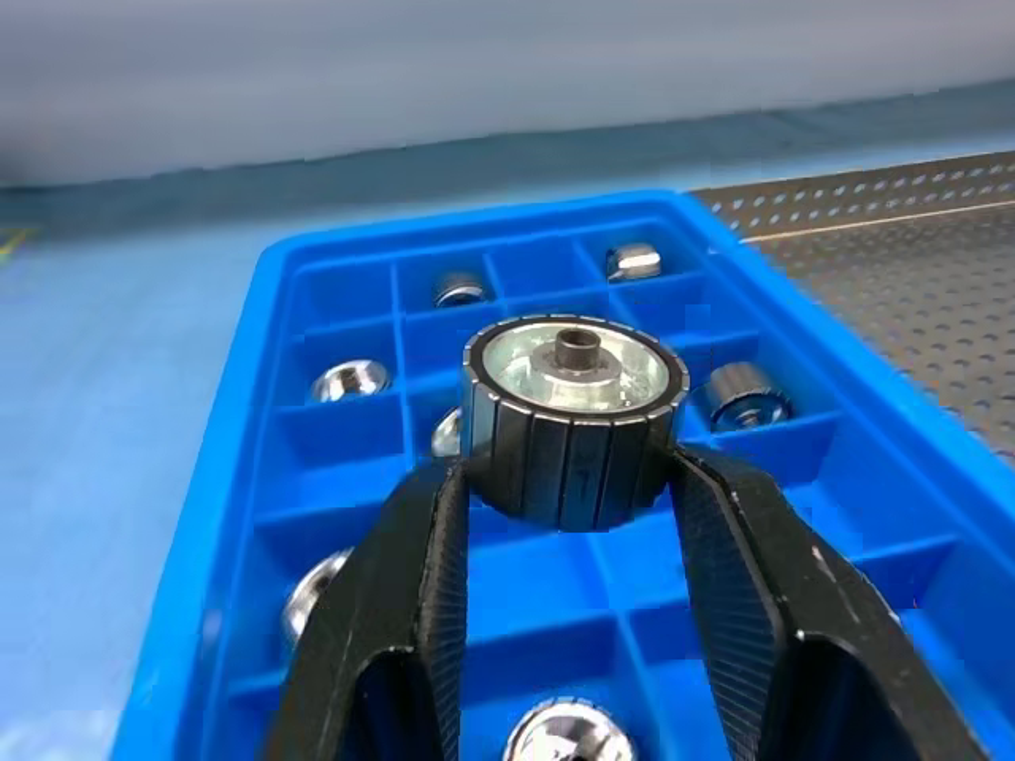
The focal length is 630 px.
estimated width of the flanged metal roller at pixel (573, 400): 3.1 cm.
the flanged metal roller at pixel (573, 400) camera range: 9.1 cm.
